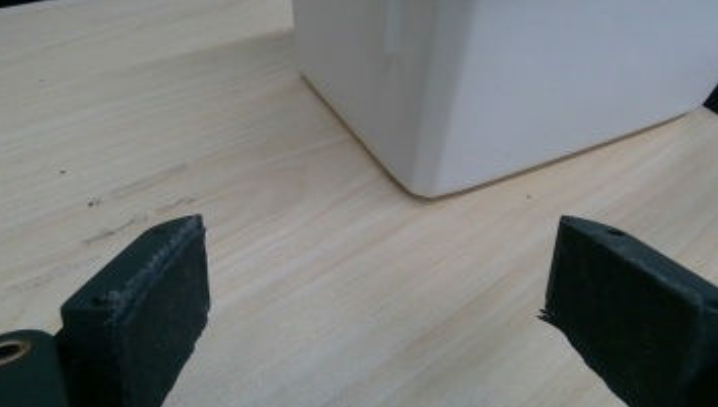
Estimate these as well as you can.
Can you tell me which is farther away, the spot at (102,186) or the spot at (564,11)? the spot at (102,186)
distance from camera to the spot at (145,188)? roughly 22.4 centimetres
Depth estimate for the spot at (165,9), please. roughly 39.2 centimetres
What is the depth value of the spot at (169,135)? roughly 25.8 centimetres
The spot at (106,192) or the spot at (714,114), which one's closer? the spot at (106,192)
